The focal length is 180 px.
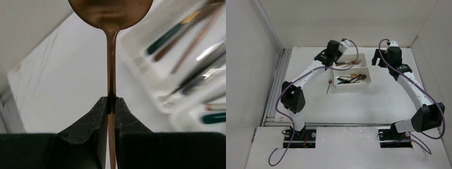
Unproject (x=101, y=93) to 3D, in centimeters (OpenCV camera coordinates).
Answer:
(-2.5, 1.9, 40.2)

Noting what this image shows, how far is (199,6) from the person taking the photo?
31.0 centimetres

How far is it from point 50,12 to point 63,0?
4.2 centimetres

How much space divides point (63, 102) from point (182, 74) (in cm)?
28.7

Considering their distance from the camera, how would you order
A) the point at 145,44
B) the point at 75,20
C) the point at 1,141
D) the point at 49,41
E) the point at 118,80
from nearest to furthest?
the point at 1,141
the point at 145,44
the point at 118,80
the point at 75,20
the point at 49,41

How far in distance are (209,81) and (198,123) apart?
0.246 feet

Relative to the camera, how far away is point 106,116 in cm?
11.8

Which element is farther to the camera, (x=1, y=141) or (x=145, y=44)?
(x=145, y=44)

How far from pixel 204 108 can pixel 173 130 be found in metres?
0.069

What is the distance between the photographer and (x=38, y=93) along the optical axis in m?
0.491

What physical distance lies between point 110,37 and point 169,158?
9.7 centimetres

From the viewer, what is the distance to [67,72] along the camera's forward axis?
0.447 m

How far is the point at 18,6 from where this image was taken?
0.361 meters

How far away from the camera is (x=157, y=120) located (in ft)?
1.128

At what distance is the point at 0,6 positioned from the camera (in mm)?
343

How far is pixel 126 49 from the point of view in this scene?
0.288 meters

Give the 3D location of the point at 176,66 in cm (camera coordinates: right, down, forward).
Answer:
(11.6, -3.3, 32.7)

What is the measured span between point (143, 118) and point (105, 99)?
0.779 feet

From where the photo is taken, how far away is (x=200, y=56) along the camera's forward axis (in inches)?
12.13

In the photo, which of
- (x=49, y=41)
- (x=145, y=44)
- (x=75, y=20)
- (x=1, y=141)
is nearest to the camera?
(x=1, y=141)

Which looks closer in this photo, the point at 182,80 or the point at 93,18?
the point at 93,18

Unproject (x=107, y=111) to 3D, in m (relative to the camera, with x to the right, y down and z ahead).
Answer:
(-0.004, 0.020, 0.129)
